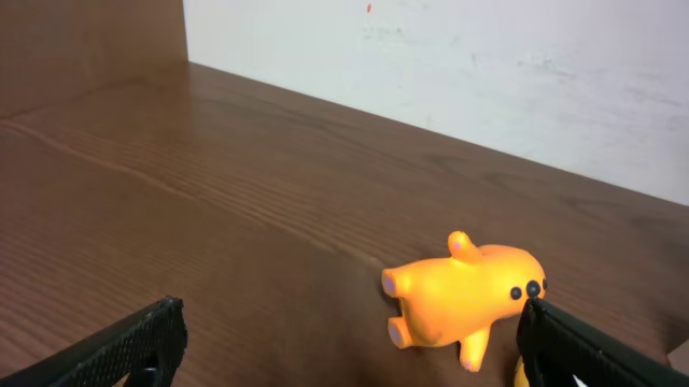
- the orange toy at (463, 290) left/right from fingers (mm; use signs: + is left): -82
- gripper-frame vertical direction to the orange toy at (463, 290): down
